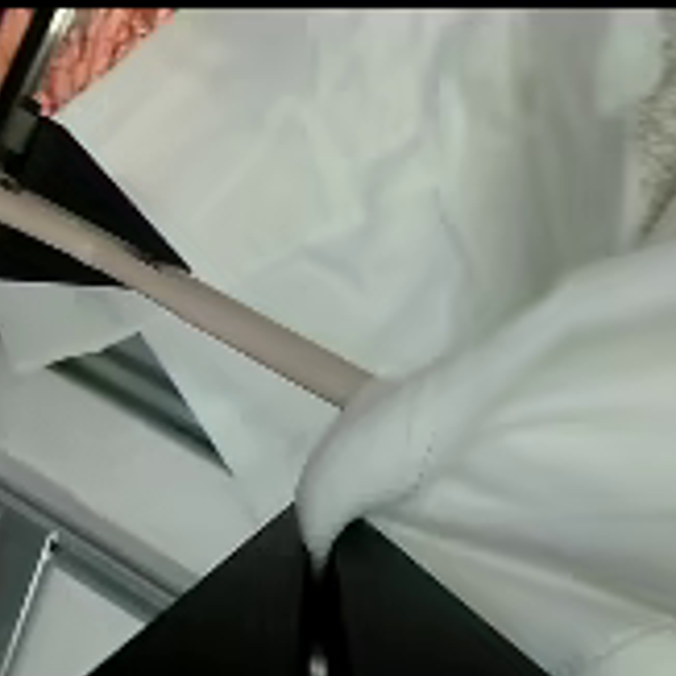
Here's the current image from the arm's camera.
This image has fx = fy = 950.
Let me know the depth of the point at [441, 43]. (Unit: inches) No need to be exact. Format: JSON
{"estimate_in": 17}
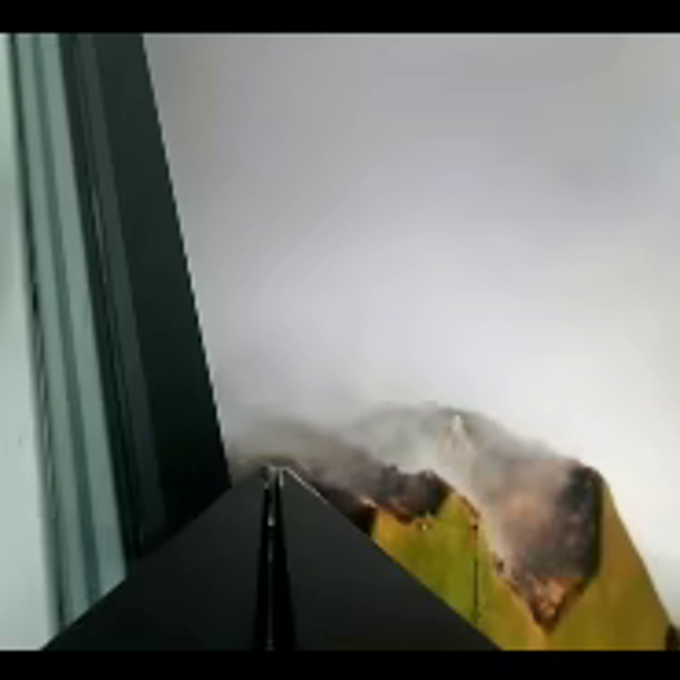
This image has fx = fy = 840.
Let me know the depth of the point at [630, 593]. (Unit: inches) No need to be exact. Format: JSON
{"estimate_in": 17}
